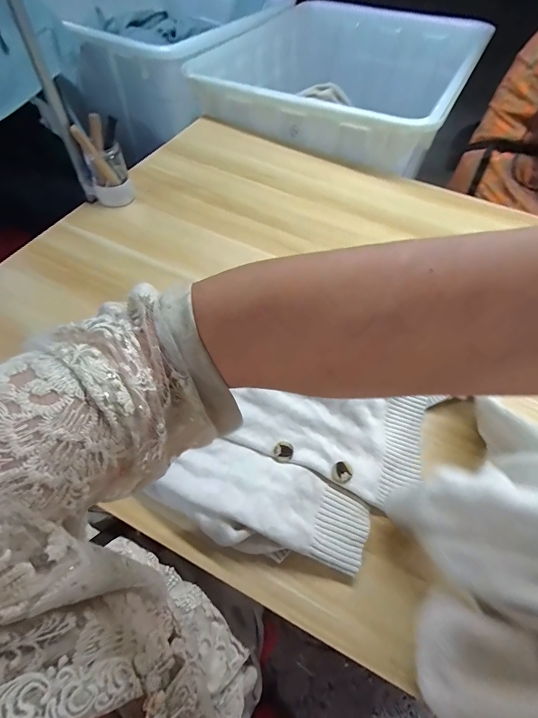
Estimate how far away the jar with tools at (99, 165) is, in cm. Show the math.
Edge pixels: (88, 115), (124, 206)
Actual span ≈ 22.7 cm
Span in pixels = √((124 - 88)² + (206 - 115)²) = 98 px
Focal length ≈ 340 px
Depth = focal length · actual span / span in pixels = 340 · 22.7 / 98 = 78.8 cm
